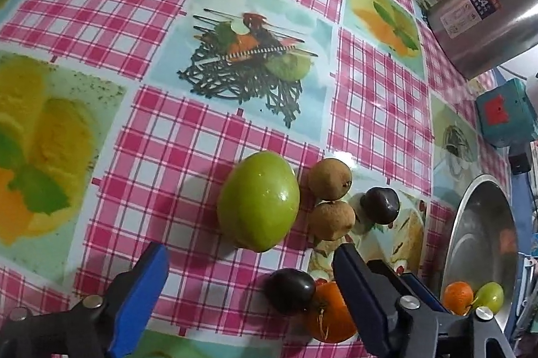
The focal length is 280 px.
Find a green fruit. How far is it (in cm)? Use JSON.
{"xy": [258, 202], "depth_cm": 12.0}
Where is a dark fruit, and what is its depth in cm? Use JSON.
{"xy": [288, 288], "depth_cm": 13.5}
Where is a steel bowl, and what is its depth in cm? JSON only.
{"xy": [480, 253], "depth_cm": 23.9}
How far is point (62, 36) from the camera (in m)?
0.134
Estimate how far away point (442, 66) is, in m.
0.272
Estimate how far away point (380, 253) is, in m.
0.182
